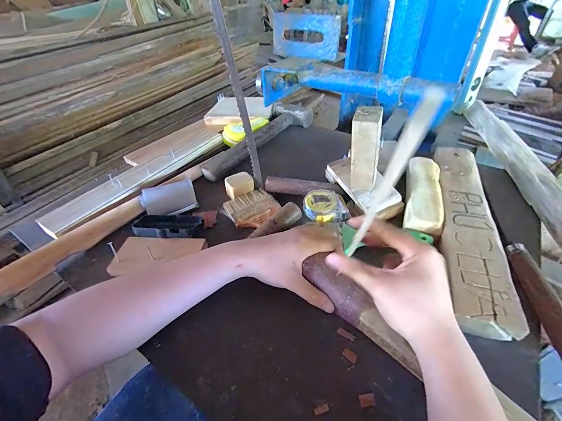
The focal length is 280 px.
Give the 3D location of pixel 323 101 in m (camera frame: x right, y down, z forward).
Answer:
(0.380, -0.979, 2.496)

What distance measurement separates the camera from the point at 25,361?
27.4 cm

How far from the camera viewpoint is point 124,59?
154.0 cm

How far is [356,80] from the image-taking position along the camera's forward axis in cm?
32.7

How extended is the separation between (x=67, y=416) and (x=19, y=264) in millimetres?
880

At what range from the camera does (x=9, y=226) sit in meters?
1.121

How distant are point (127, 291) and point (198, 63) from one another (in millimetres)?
1679

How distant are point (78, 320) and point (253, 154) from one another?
342mm

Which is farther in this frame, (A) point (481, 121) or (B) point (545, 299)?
(A) point (481, 121)

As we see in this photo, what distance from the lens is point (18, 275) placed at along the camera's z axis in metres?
0.399

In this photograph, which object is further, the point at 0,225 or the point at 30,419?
the point at 0,225

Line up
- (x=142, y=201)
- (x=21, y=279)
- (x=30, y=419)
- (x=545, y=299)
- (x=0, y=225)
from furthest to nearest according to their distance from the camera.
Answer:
(x=0, y=225), (x=142, y=201), (x=21, y=279), (x=545, y=299), (x=30, y=419)

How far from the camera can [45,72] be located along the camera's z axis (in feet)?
4.423

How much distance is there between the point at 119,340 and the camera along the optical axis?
0.314m

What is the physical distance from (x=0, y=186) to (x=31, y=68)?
58.9cm

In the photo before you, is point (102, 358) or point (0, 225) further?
point (0, 225)

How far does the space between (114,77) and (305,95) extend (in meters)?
1.473

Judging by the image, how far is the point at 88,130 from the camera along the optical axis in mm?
1360

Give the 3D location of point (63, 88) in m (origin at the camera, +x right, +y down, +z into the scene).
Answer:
(-1.075, -0.605, 1.379)

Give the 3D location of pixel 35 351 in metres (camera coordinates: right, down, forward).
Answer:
(-0.248, 0.143, 0.281)

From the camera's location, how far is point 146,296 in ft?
1.083

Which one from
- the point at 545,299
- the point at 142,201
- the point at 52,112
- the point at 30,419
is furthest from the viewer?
the point at 52,112

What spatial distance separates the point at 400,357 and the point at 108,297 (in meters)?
0.336
